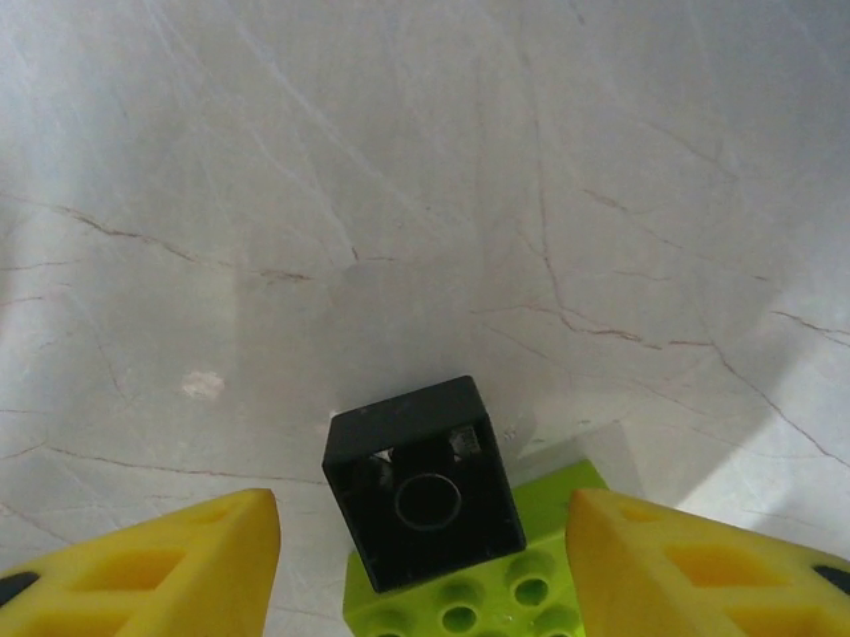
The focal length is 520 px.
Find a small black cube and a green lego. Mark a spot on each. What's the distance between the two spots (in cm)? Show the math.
Small black cube: at (412, 465), depth ≈ 9.9 cm
Green lego: at (521, 593), depth ≈ 11.1 cm
Difference in the image plane ≈ 3.9 cm
Depth difference = 11.1 - 9.9 = 1.2 cm
Straight-line distance = √(difference in the image plane² + depth difference²) = √(3.9² + 1.2²) = 4.1 cm
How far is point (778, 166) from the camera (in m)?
0.107
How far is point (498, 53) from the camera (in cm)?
9.8
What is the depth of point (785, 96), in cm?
10.3
